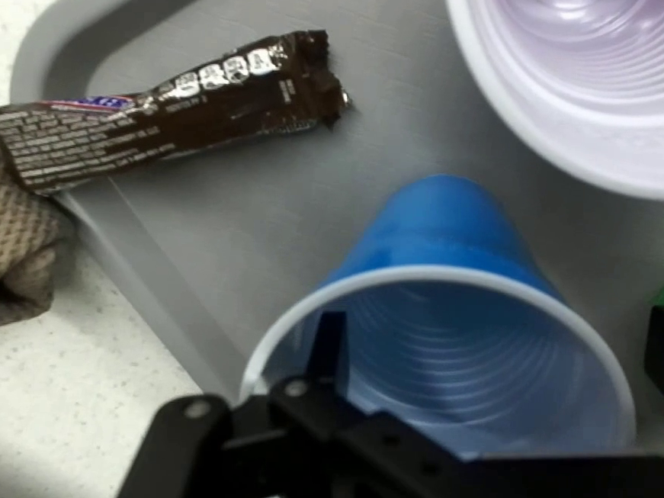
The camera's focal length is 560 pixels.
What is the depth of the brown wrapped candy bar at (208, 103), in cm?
20.1
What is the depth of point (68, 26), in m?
0.20
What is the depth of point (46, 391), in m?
0.30
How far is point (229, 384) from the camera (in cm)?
26.9
